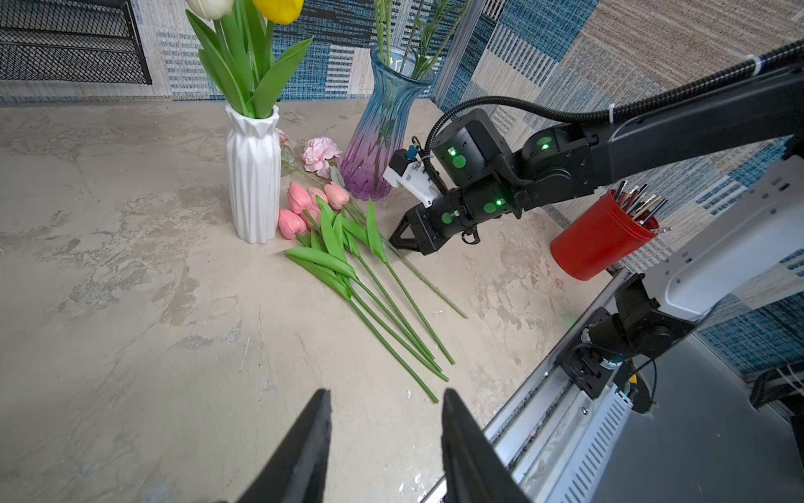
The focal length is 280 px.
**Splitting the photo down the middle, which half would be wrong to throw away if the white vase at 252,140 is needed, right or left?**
left

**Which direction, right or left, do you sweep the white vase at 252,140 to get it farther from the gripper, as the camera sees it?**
left

